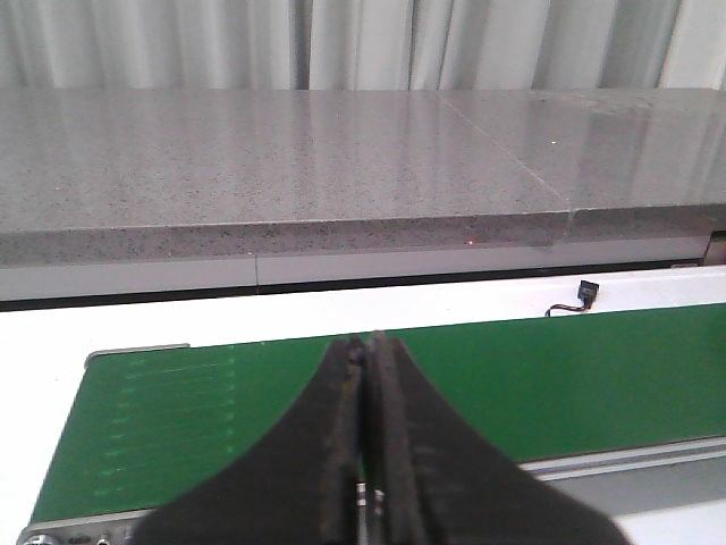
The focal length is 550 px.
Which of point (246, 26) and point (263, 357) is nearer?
point (263, 357)

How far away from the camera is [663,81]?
132.0 cm

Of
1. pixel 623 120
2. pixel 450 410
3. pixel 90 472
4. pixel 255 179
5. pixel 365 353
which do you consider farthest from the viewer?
pixel 623 120

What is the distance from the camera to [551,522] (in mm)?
54

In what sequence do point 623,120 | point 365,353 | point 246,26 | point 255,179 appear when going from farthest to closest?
1. point 246,26
2. point 623,120
3. point 255,179
4. point 365,353

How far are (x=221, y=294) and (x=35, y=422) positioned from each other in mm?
230

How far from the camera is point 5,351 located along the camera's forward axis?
0.55 m

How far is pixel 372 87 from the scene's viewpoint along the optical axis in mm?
1210

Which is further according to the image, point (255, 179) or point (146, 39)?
point (146, 39)

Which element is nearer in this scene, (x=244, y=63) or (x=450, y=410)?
(x=450, y=410)

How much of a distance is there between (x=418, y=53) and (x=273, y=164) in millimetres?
579

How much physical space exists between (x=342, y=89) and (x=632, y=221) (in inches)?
28.21

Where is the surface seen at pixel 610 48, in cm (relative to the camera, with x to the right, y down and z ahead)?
(56.3, -45.4, 128.0)

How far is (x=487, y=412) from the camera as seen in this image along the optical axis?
0.40 meters

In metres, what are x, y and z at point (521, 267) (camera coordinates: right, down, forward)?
(0.200, 0.025, 0.708)

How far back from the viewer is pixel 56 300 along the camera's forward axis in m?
0.62

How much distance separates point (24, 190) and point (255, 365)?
16.04 inches

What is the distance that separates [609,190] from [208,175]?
517 millimetres

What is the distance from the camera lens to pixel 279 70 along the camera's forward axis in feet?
3.80

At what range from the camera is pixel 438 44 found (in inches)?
46.60

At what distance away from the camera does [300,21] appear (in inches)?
44.92

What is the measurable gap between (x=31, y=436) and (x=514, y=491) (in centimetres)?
50.6

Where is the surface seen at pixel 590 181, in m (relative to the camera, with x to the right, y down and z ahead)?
(0.303, -0.089, 0.748)
